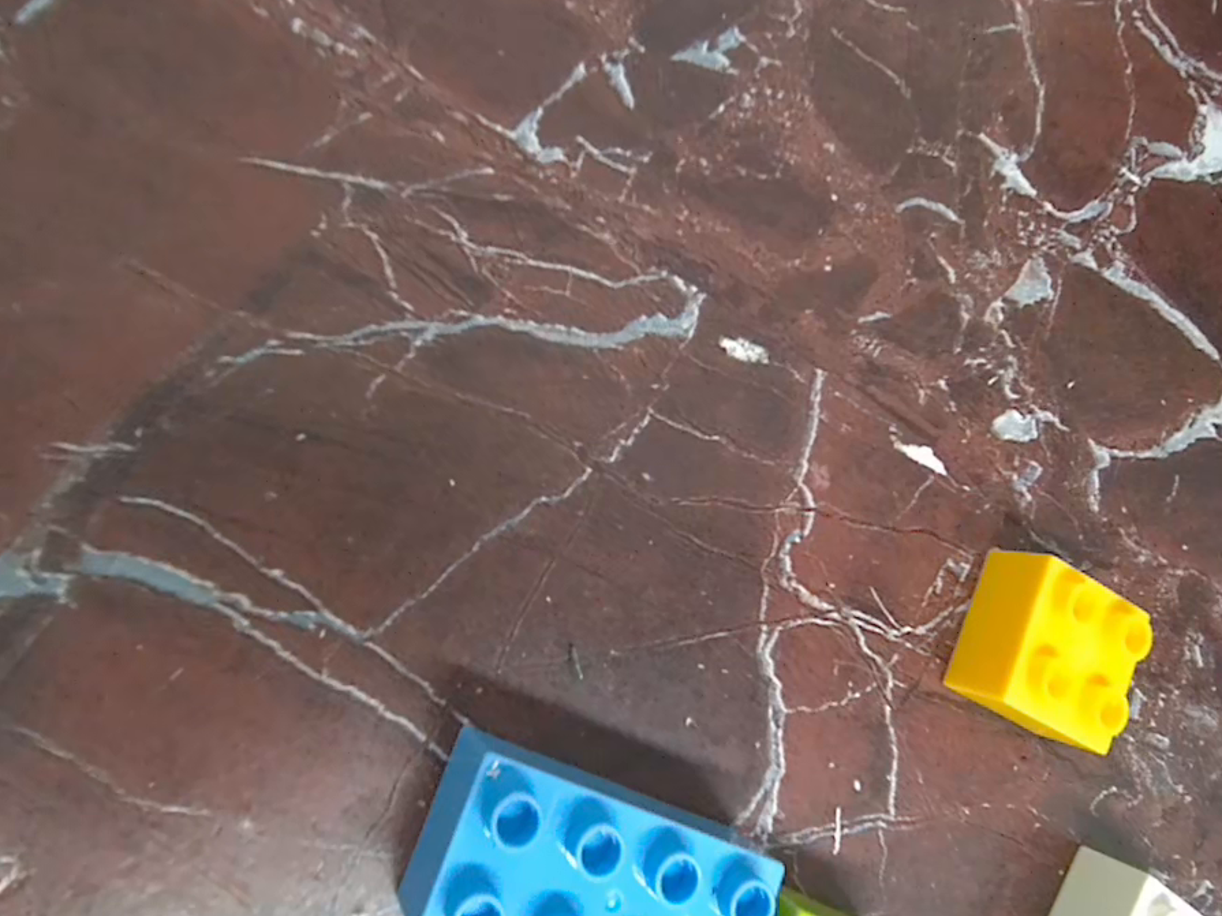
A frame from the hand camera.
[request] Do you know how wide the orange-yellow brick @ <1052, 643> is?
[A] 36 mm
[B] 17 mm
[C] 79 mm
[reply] A
